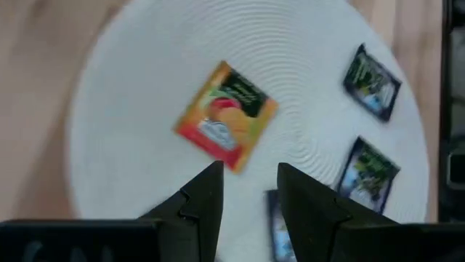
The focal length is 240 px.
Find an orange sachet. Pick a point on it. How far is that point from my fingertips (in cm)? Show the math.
Where the fingertips would meet: pixel (255, 174), depth ≈ 11.0 cm
Orange sachet: pixel (227, 117), depth ≈ 20.6 cm
Ahead = object depth − fingertip depth = 20.6 − 11.0 = 9.6 cm
Right of the fingertips ≈ -1.6 cm
Down from the fingertips ≈ -3.2 cm
Total distance = √(ahead² + right² + down²) = √(9.6² + (-1.6)² + (-3.2)²) = 10.2 cm
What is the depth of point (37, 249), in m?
0.034
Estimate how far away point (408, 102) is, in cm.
29.4
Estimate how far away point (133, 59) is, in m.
0.188
